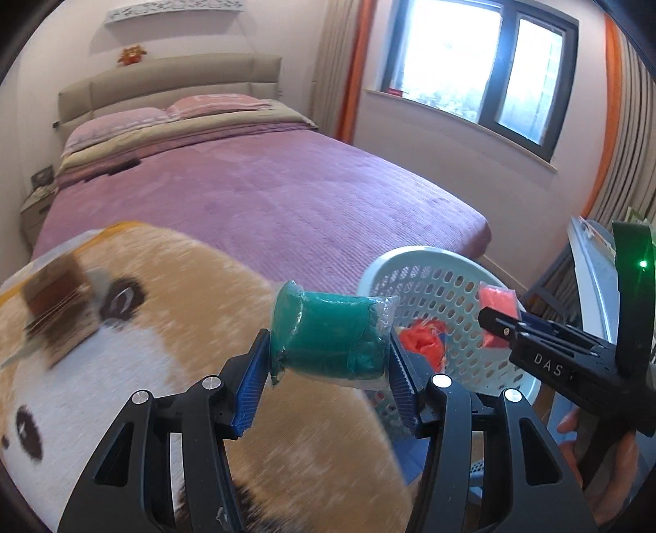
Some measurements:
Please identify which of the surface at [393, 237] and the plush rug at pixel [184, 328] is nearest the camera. the plush rug at pixel [184, 328]
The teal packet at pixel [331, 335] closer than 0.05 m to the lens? no
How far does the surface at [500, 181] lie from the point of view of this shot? 1.336 m
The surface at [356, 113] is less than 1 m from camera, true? no
